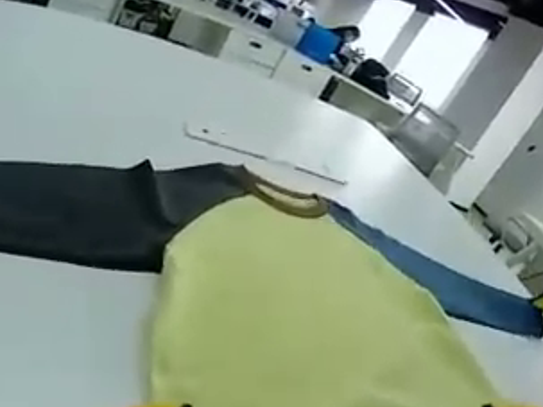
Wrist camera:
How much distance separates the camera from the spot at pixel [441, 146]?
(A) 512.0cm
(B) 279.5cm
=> (B)
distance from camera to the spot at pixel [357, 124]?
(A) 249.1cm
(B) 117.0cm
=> (B)
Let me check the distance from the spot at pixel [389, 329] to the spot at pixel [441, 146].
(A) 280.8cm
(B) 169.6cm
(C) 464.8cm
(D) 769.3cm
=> (A)
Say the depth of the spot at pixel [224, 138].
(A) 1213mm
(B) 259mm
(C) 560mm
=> (C)
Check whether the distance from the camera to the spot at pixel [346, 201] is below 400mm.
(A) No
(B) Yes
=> (A)
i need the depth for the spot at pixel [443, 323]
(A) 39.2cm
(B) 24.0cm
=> (A)
